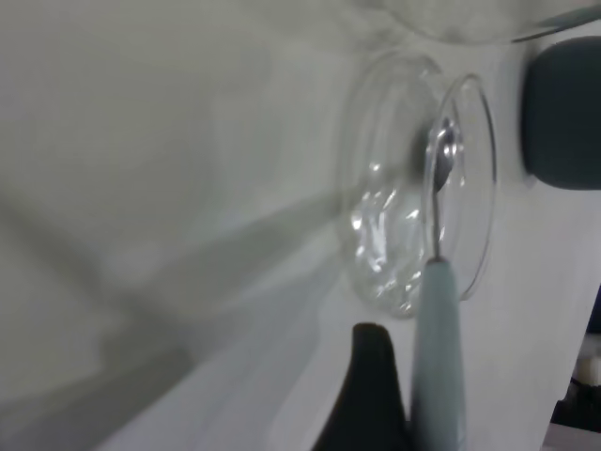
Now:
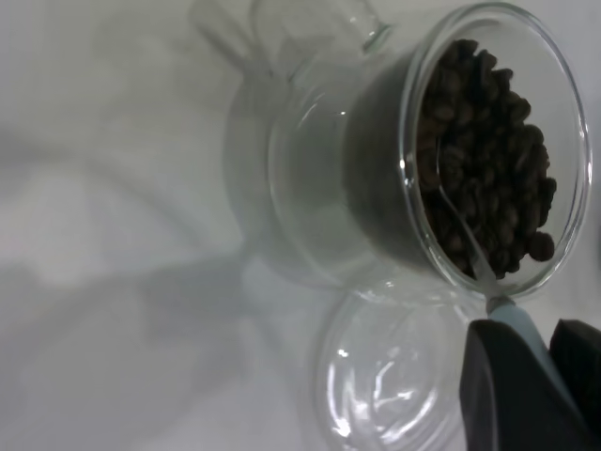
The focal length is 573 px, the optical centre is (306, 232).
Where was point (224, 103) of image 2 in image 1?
out of view
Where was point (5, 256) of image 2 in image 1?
out of view
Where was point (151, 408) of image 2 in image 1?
[171, 152]
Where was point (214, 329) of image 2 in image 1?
[245, 57]
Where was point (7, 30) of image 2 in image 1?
out of view
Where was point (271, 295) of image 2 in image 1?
[302, 38]
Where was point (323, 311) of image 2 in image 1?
[347, 85]
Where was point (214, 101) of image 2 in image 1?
out of view
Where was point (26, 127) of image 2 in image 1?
out of view
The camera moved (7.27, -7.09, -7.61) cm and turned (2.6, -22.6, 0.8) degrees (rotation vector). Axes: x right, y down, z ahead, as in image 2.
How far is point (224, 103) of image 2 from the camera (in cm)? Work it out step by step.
Same point in image 1: out of view, so can't triangulate
Estimated depth ≈ 21.2 cm
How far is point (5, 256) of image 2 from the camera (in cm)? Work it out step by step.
Same point in image 1: out of view, so can't triangulate
Estimated depth ≈ 17.2 cm
